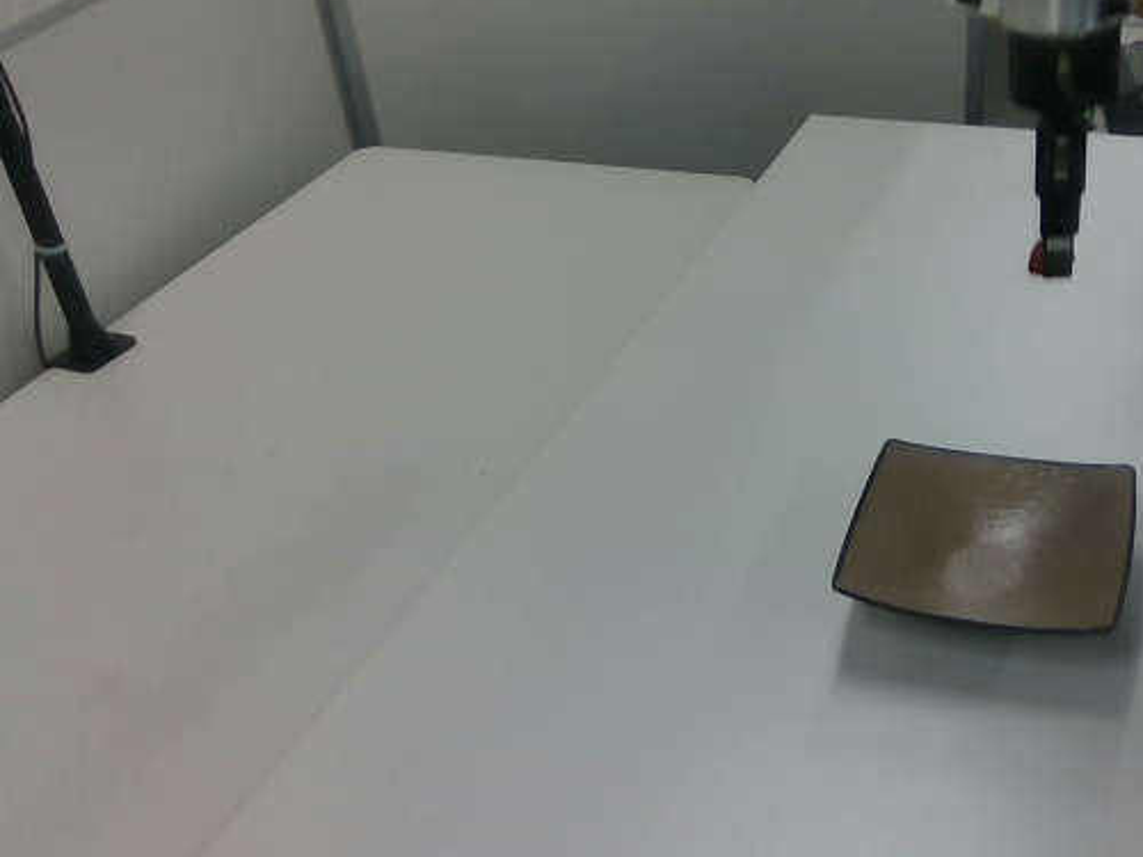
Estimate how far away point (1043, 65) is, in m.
0.93
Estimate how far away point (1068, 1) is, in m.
0.89
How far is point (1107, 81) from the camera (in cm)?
93.6
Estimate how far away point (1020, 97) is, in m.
0.95
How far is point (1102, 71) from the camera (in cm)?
92.9
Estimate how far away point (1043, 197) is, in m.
0.95
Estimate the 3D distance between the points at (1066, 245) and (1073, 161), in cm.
6.7
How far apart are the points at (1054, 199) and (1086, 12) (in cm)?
12.4
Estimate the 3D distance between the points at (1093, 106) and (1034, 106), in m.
0.04
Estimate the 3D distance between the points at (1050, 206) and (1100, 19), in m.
0.12
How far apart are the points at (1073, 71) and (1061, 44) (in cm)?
4.9
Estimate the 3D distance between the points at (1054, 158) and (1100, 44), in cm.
7.8
